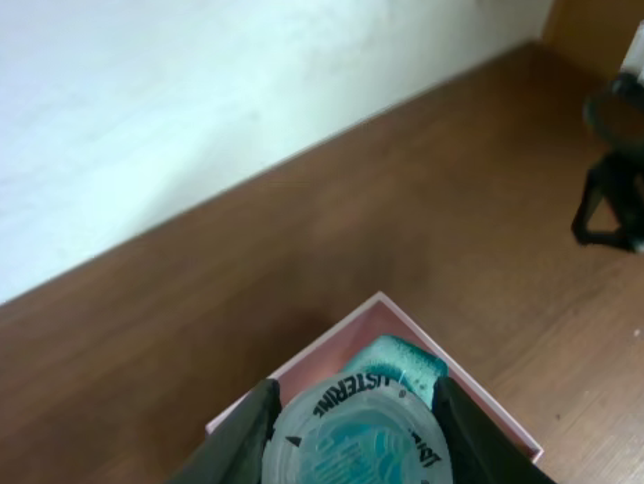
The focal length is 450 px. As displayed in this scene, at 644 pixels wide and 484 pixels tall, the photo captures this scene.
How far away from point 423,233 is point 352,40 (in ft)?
0.899

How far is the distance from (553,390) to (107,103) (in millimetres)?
545

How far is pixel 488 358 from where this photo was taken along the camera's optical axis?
48.3 centimetres

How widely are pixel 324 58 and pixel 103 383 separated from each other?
1.513ft

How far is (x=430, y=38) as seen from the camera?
0.685 metres

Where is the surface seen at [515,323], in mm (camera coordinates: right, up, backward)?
(227, -95, -507)

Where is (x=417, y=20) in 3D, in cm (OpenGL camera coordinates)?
(14.0, 32.5, -64.6)

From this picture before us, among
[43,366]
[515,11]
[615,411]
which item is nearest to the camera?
[615,411]

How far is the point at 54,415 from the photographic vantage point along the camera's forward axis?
1.518ft

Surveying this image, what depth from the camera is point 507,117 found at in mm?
729

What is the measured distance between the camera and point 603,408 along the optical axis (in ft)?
1.463

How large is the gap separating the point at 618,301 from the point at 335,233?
36.2 cm

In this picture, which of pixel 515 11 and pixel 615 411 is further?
pixel 515 11

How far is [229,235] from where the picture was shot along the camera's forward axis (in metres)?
0.592

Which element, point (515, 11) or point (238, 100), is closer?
point (238, 100)

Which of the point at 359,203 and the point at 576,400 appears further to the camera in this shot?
the point at 359,203

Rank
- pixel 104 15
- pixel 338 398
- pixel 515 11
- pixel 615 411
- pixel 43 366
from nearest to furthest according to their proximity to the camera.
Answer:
pixel 338 398 < pixel 104 15 < pixel 615 411 < pixel 43 366 < pixel 515 11

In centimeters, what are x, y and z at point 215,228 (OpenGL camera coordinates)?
(-13.7, 1.8, -59.8)

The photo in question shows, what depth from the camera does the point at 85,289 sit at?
54.9 centimetres

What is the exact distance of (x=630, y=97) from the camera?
29.6 cm

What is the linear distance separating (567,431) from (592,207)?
0.836 ft

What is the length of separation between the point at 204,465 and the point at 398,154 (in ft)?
2.134

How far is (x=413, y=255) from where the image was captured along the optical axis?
567 millimetres
